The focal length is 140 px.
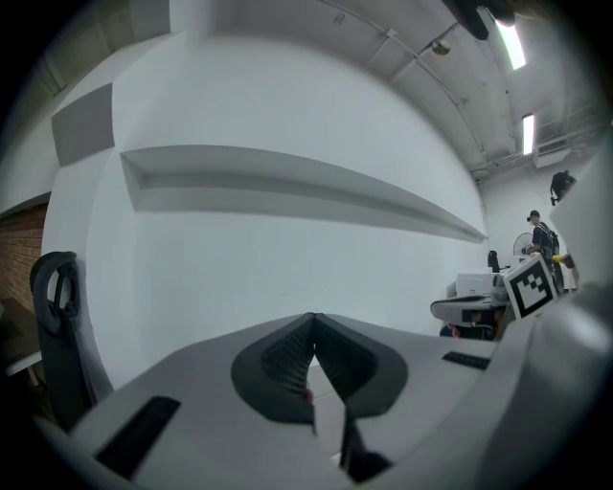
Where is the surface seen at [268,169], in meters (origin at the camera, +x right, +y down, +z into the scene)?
(-0.137, -0.258, 0.456)

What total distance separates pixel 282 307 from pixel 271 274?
0.415 feet

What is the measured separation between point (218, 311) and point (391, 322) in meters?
0.818

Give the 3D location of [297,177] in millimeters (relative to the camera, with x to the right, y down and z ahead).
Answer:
(-42, -255, 518)

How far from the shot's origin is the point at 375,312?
635mm

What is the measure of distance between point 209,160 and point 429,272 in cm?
137.2

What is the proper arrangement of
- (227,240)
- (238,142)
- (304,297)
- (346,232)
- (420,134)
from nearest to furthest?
(238,142) → (227,240) → (304,297) → (346,232) → (420,134)

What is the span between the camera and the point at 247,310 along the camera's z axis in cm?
44.3

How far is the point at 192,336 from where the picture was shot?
0.361m

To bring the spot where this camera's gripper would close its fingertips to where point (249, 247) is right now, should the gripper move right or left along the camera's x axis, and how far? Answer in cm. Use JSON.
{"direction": "left", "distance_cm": 20.8}

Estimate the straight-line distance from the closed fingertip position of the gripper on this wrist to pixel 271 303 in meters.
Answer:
0.418

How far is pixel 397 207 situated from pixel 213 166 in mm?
937

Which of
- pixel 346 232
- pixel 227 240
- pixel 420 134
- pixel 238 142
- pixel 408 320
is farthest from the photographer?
pixel 420 134

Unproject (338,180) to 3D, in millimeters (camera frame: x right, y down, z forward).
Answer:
(119, -255, 538)

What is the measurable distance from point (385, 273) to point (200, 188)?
0.888m

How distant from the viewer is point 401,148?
25.25 inches

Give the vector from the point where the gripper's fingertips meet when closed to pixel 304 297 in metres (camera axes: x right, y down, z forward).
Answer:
(-0.024, 0.142, 0.409)

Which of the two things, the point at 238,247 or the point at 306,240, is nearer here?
the point at 238,247

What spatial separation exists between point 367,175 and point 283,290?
526 millimetres

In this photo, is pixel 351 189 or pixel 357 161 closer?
pixel 357 161

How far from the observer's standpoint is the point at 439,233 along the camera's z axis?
98.9 cm

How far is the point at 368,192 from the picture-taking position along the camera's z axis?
639 mm

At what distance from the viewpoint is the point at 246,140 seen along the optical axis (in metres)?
0.336

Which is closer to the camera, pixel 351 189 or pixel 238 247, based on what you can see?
pixel 238 247

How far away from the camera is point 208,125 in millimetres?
295

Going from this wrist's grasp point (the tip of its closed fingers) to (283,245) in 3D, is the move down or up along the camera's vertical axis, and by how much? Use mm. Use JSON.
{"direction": "up", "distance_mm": 50}

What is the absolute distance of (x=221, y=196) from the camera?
450mm
